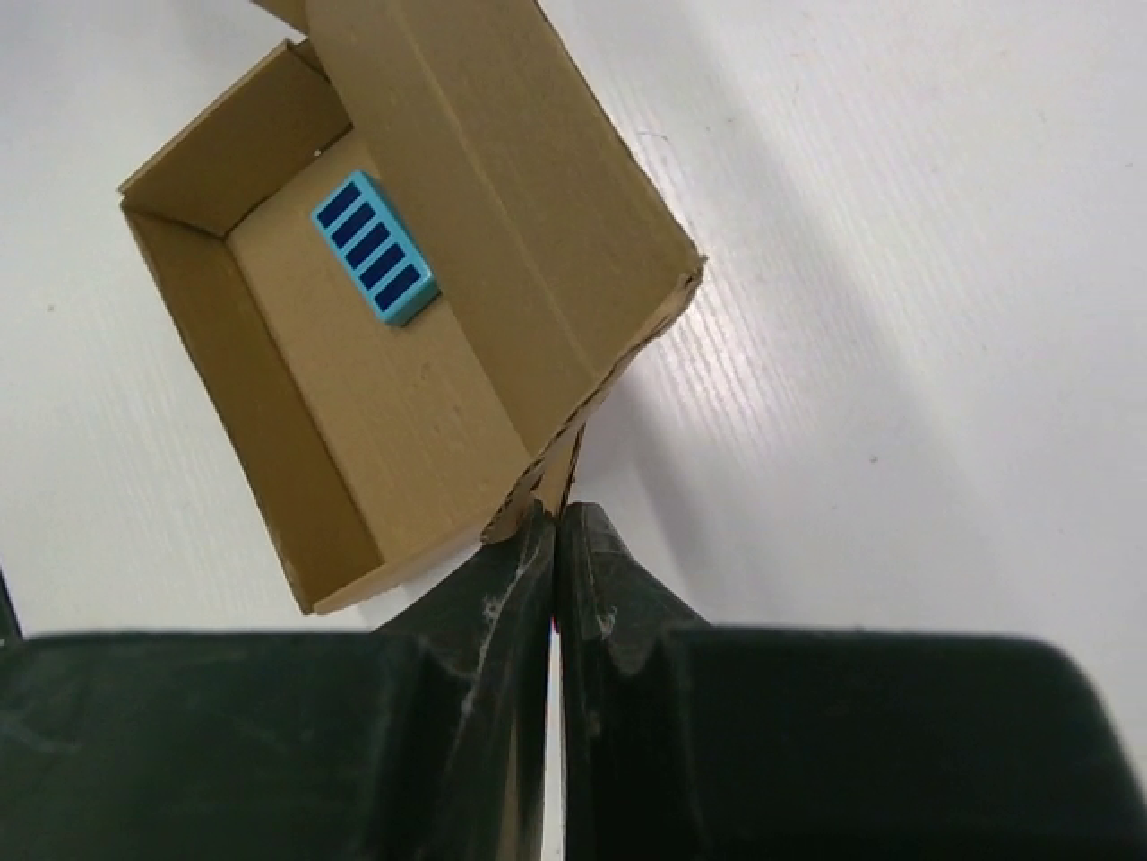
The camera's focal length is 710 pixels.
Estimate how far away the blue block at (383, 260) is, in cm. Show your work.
Physical size ~ 5.7 cm
Edges: (337, 191), (417, 310)
Size in the image = sqrt((417 - 337)**2 + (310 - 191)**2) = 143 px
Depth = focal length * physical size / size in the image = 710 * 5.7 / 143 = 28.3 cm
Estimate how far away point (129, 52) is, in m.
0.320
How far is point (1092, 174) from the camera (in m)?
0.258
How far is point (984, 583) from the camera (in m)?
0.266
